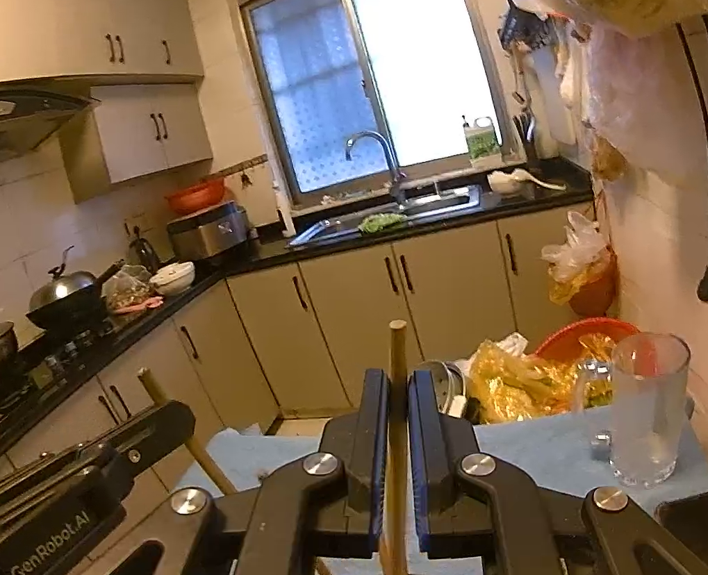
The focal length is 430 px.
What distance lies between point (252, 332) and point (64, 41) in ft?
4.691

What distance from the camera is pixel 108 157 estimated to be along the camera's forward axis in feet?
4.759

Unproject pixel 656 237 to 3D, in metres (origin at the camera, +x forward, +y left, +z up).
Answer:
(0.703, -0.607, 0.096)

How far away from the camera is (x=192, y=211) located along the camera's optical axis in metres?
1.954

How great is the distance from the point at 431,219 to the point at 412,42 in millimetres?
989

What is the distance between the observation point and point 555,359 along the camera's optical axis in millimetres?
872

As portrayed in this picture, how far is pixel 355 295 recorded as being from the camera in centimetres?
157.3

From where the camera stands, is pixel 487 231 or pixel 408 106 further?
pixel 408 106

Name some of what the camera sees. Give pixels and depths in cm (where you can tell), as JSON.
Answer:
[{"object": "light wooden chopstick", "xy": [398, 439]}, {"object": "dark phone", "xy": [695, 522], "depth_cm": 25.6}, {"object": "clear glass mug", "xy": [647, 411]}]

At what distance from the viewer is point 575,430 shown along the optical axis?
1.490 ft

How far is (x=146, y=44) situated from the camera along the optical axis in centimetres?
154.4

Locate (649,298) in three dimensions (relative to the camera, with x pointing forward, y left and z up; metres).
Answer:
(0.803, -0.668, -0.032)

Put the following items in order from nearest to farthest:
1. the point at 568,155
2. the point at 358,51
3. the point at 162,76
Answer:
the point at 568,155 < the point at 162,76 < the point at 358,51

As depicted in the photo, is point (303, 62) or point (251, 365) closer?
point (251, 365)

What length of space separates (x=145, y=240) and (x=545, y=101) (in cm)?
184.9

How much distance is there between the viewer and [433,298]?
1.493 m

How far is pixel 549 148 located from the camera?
159.4cm

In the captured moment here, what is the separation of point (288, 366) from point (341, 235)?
0.624 metres
